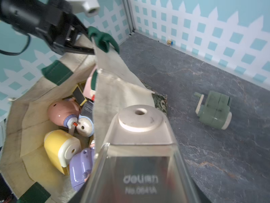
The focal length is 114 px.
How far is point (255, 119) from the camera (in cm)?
32.3
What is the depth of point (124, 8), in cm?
62.6
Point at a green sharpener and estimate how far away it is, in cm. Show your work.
Position in the image: (213, 110)
Edge pixels: (213, 91), (213, 127)
Span in pixels = 127 - 91 = 36 px
Actual span ≈ 9.9 cm
Depth = focal length · actual span / span in pixels = 114 · 9.9 / 36 = 31.4 cm
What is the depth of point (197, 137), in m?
0.328
